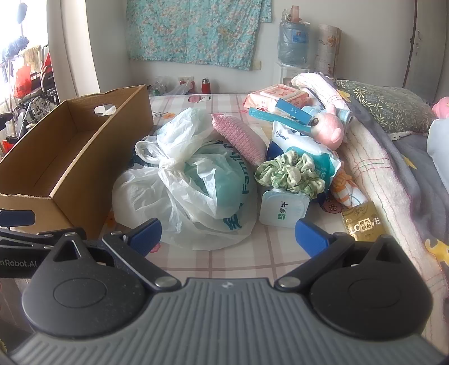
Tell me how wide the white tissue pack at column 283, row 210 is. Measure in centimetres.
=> 6.6 centimetres
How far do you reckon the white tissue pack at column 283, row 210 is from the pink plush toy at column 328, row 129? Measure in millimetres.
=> 186 millimetres
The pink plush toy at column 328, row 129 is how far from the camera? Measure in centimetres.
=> 35.5 centimetres
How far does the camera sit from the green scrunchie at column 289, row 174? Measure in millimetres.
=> 273 millimetres
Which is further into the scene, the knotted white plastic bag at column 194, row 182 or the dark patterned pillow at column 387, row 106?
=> The dark patterned pillow
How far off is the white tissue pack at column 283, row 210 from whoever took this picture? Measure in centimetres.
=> 28.9 centimetres
